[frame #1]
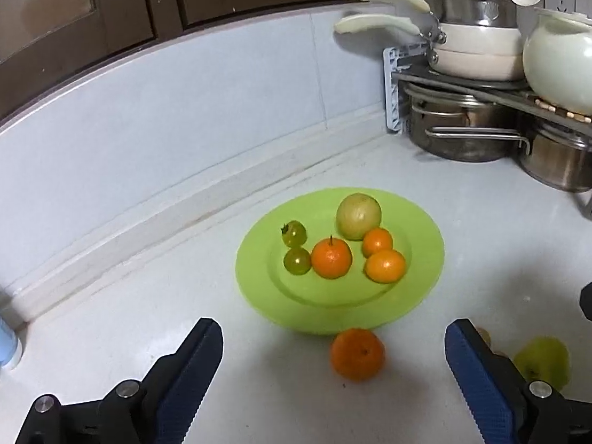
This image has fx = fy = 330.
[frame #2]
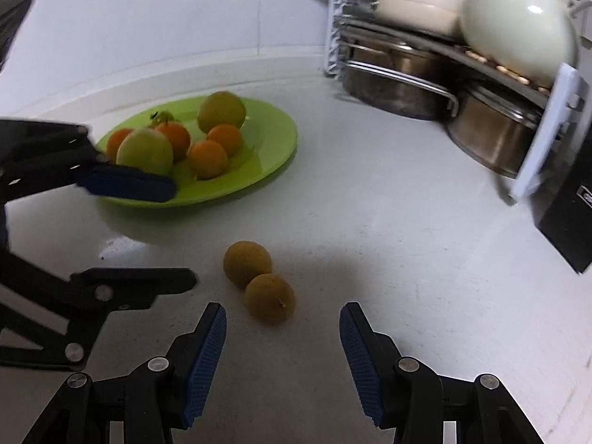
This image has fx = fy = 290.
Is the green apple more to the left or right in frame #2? left
